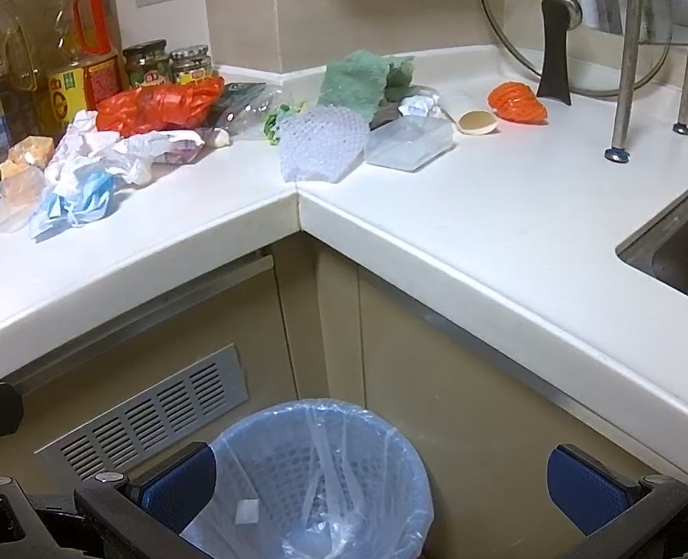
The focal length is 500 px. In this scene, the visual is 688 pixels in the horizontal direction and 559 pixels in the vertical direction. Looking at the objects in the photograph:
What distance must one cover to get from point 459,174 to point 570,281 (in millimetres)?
180

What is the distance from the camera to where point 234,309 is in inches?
18.63

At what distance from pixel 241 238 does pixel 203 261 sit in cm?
3.7

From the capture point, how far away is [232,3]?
2.107ft

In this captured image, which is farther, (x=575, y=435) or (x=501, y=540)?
(x=501, y=540)

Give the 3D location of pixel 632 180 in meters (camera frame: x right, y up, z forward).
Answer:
(0.286, 0.106, 0.447)

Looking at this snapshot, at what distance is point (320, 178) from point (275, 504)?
0.391m

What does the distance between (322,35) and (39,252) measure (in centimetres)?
43.9

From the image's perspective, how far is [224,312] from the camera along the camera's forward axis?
46.7 cm

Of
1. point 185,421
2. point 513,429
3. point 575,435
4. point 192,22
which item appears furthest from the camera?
point 192,22

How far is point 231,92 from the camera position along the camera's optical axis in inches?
23.26

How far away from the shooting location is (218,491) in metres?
0.500

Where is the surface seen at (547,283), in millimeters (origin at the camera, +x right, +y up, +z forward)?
(130, -1, 310)

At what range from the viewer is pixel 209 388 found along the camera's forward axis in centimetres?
49.0

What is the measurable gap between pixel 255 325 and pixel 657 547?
456mm

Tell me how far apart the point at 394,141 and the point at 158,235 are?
23.0cm

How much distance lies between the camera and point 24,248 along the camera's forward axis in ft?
1.346

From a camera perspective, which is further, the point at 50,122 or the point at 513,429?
the point at 50,122

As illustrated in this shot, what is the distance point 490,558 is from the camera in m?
0.439

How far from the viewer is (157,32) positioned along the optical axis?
26.99 inches

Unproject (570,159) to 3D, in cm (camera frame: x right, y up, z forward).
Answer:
(23.4, 13.0, 48.8)

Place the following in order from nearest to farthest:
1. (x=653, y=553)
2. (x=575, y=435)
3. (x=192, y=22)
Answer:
(x=653, y=553), (x=575, y=435), (x=192, y=22)

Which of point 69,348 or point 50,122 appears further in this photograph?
point 50,122
